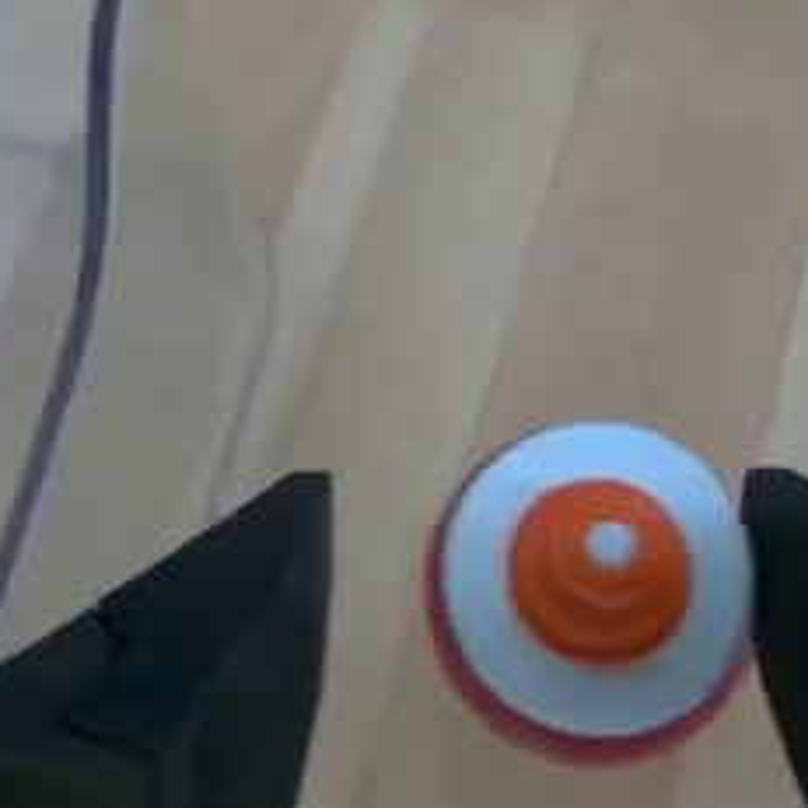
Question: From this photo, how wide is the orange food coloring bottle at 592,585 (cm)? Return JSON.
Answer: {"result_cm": 2.8}

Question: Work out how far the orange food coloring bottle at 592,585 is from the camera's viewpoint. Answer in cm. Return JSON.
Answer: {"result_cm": 9.4}

